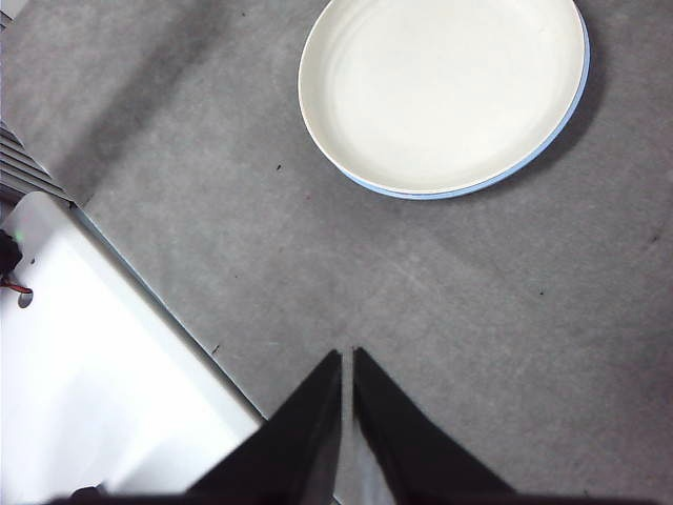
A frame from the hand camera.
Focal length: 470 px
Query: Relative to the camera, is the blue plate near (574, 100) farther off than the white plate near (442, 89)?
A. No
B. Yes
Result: A
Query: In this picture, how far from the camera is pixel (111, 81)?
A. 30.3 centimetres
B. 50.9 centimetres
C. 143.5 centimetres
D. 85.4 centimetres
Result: B
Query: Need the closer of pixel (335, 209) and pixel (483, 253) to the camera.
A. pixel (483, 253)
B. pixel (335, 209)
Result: A
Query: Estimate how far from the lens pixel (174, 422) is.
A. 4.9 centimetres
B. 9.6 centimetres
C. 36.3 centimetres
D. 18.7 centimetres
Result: C
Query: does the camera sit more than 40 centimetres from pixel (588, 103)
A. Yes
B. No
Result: B
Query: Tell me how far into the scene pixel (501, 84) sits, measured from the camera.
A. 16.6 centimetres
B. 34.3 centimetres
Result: B
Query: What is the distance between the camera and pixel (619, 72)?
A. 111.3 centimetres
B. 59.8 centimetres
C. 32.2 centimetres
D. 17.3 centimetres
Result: C
